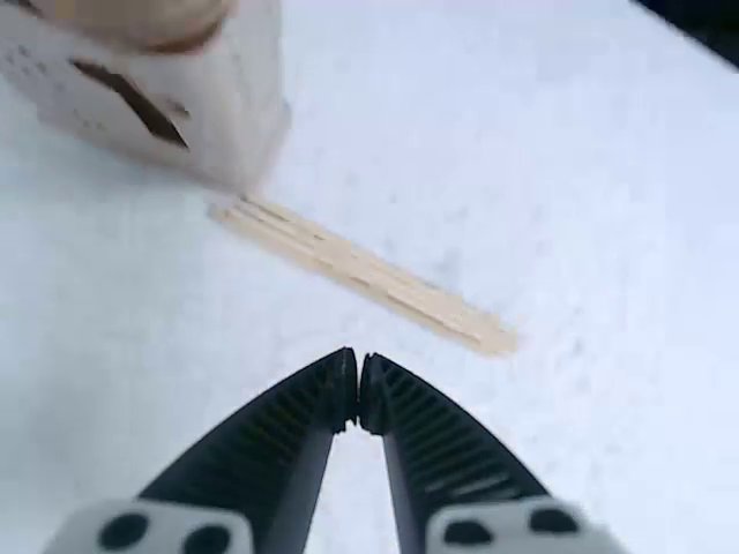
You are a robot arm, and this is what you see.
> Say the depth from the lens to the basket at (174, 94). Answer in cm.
21.2 cm
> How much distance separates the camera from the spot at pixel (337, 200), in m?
0.345 m
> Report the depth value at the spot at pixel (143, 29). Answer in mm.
175 mm
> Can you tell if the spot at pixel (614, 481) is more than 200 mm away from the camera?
yes
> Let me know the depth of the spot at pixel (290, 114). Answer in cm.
34.4 cm
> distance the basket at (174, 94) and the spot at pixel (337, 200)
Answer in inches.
5.8 in
